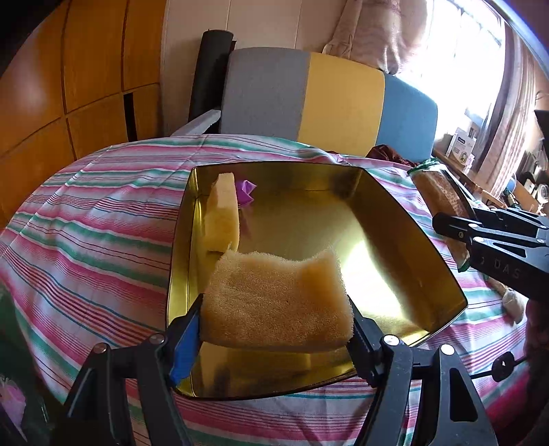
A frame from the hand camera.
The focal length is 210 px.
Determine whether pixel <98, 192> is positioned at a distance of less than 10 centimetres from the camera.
nope
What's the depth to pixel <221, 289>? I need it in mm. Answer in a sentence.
Along the camera's viewing axis, pixel <221, 289> is 102 millimetres out.
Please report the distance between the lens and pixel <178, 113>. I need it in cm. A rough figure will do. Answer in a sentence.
From the lens, pixel <178, 113> is about 107 centimetres away.
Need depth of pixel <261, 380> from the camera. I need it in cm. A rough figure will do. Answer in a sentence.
Pixel <261, 380> has a depth from the camera of 14 centimetres.
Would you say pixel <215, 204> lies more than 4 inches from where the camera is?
yep
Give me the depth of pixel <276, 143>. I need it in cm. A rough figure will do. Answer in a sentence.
Relative to the camera, pixel <276, 143> sits at a depth of 46 centimetres.
